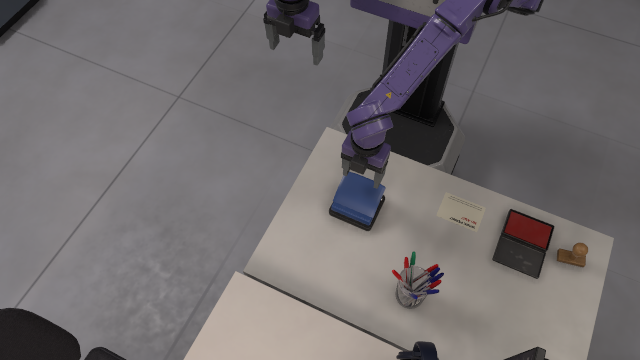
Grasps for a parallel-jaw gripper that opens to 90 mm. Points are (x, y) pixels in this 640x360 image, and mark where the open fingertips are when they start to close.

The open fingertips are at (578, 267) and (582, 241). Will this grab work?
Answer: Yes

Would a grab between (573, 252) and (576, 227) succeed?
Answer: No

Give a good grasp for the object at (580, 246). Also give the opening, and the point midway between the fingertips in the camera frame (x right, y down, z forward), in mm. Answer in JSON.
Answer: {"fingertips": [[565, 245], [589, 258]], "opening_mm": 58, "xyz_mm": [589, 164, 1189]}

